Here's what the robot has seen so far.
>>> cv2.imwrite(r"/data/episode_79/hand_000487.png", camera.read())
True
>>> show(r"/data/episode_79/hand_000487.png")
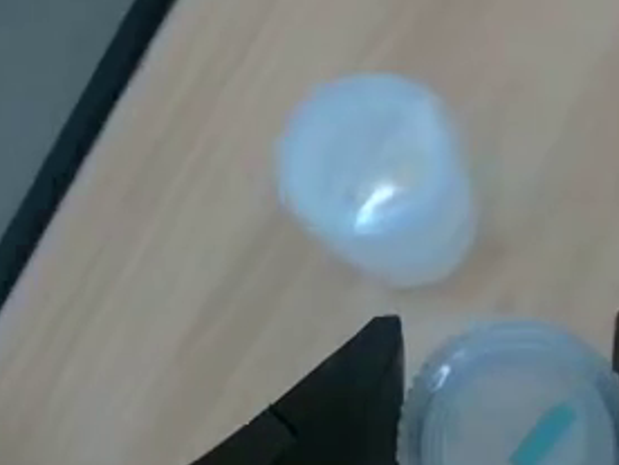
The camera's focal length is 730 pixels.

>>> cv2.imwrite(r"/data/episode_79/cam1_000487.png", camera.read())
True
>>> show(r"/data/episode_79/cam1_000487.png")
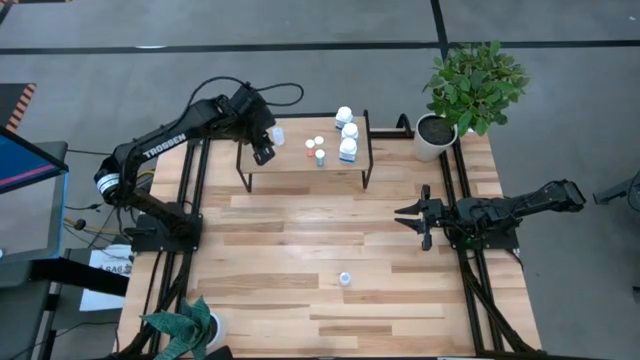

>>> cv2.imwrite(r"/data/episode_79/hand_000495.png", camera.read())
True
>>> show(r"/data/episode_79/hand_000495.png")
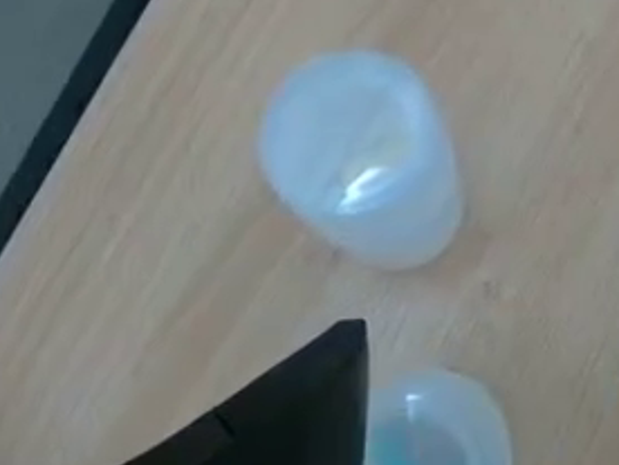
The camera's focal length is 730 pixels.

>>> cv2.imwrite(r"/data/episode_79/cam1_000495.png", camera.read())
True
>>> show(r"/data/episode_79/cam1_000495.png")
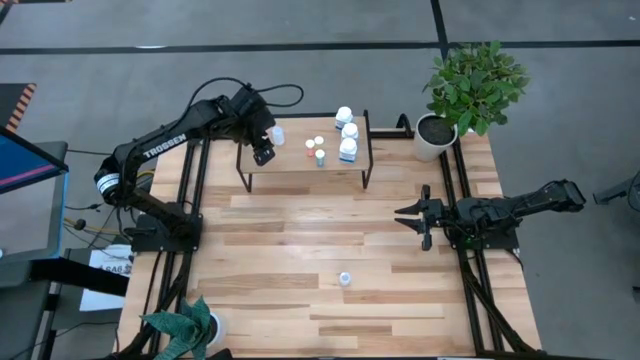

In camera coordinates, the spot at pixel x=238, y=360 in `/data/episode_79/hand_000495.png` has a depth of 19 cm.
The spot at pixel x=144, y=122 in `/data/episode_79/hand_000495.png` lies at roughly 20 cm from the camera.
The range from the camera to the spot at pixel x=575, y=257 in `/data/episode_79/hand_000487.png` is 17 cm.
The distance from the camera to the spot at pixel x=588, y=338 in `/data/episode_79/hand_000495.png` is 16 cm.
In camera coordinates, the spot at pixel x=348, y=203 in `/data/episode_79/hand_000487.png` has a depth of 13 cm.
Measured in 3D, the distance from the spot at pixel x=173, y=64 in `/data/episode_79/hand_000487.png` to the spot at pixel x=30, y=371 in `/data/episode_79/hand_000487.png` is 9 cm.
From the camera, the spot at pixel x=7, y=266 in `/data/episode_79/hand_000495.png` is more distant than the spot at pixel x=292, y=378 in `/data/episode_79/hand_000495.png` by 12 cm.
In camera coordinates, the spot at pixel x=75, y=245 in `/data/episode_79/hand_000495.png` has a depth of 20 cm.
